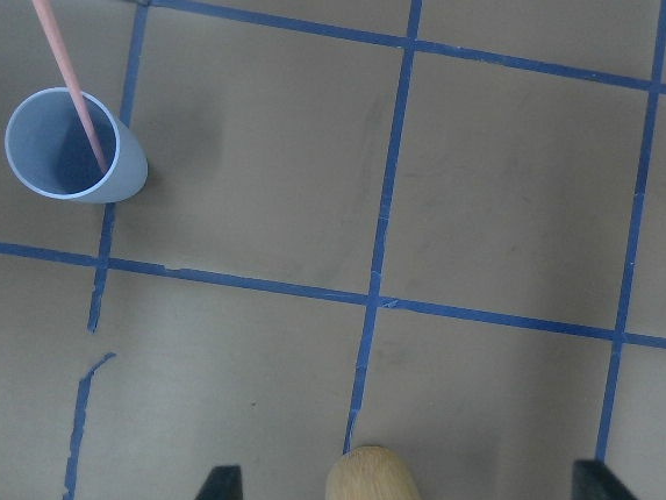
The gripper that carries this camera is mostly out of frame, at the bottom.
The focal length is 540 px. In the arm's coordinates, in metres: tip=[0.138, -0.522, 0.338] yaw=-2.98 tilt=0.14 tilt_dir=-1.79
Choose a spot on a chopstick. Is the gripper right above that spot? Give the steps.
Chopstick: at (71, 81)
Going straight down, the gripper lands at: (359, 356)
Gap right in the image ≈ -0.197 m
Gap up in the image ≈ 0.202 m
Image right, in the arm's axes = (cos(yaw), sin(yaw)) = (cos(-2.98), sin(-2.98)) = (-0.987, -0.161)
Image up, in the arm's axes = (-sin(yaw), cos(yaw)) = (0.161, -0.987)
Move = gap right × image right + gap up × image up = -0.197 × (-0.987, -0.161) + 0.202 × (0.161, -0.987) = (0.227, -0.168) m
Goal = tip + move = (0.138, -0.522) + (0.227, -0.168) = (0.365, -0.690) m
Distance to move = √(0.227² + (-0.168)²) = 0.282 m
Lined up (within 0.02 m)? 0.282 ≥ 0.02, so no
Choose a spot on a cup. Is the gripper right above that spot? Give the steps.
Cup: at (77, 150)
Going straight down, the gripper lands at: (359, 356)
Gap right in the image ≈ -0.239 m
Gap up in the image ≈ 0.183 m
Image right, in the arm's axes = (cos(yaw), sin(yaw)) = (cos(-2.98), sin(-2.98)) = (-0.987, -0.161)
Image up, in the arm's axes = (-sin(yaw), cos(yaw)) = (0.161, -0.987)
Move = gap right × image right + gap up × image up = -0.239 × (-0.987, -0.161) + 0.183 × (0.161, -0.987) = (0.265, -0.142) m
Goal = tip + move = (0.138, -0.522) + (0.265, -0.142) = (0.403, -0.664) m
Distance to move = √(0.265² + (-0.142)²) = 0.301 m
Lined up (within 0.02 m)? 0.301 ≥ 0.02, so no
